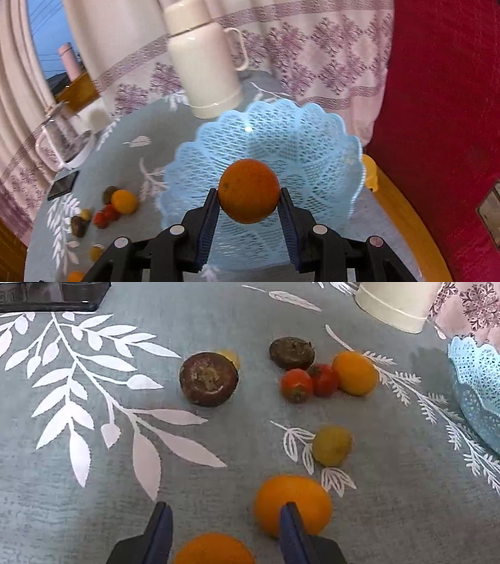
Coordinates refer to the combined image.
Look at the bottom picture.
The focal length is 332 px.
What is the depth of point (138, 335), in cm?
30.4
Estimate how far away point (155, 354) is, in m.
0.29
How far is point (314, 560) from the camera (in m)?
0.08
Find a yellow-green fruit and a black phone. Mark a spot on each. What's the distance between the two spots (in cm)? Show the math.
Yellow-green fruit: pixel (332, 444), depth ≈ 21.2 cm
Black phone: pixel (44, 296), depth ≈ 32.8 cm
Gap across the image ≈ 32.9 cm
Depth gap = 32.8 − 21.2 = 11.6 cm
Straight-line distance = √(gap across the image² + depth gap²) = √(32.9² + 11.6²) = 34.9 cm
